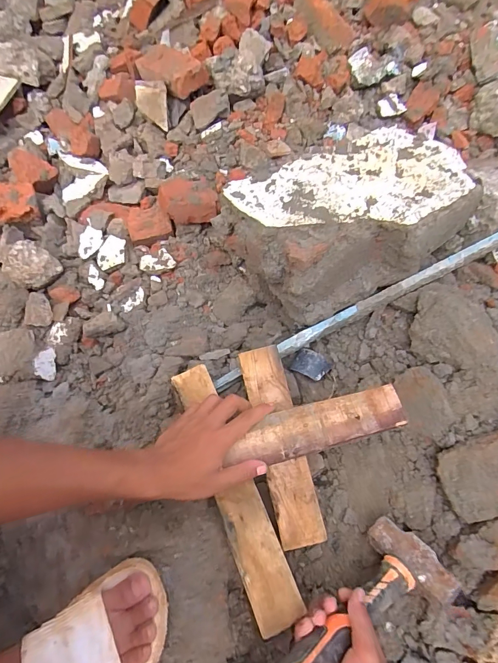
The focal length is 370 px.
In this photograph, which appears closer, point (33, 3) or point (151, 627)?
point (151, 627)

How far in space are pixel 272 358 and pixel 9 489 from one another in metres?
0.324

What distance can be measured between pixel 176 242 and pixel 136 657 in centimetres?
59.6

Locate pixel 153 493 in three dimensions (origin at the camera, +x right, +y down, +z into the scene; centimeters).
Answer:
(-10.0, 17.0, 38.8)

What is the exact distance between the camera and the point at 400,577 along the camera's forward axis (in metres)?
0.406

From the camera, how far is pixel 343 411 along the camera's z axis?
17.62 inches

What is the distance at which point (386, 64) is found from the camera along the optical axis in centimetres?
75.6

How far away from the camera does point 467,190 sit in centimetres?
54.0

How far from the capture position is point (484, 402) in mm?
508

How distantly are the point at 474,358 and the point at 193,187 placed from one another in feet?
1.754

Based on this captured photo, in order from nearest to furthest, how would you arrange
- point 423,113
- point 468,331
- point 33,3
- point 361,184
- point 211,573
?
1. point 211,573
2. point 468,331
3. point 361,184
4. point 423,113
5. point 33,3

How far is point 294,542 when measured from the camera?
0.447 metres

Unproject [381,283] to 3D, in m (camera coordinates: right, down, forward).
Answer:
(0.213, -0.078, 0.595)

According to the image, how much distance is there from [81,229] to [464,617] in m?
0.806

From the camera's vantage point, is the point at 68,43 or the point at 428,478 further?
the point at 68,43

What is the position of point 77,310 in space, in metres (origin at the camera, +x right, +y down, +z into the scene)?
(-0.300, -0.036, 0.646)

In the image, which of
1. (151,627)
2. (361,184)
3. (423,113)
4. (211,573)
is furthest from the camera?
(423,113)

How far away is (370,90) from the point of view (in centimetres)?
76.6

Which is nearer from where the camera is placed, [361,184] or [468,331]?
[468,331]

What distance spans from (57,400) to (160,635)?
0.348 meters

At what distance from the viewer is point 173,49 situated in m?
0.828

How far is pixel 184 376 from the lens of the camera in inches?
20.94

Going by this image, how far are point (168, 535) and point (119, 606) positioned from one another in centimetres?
8.5
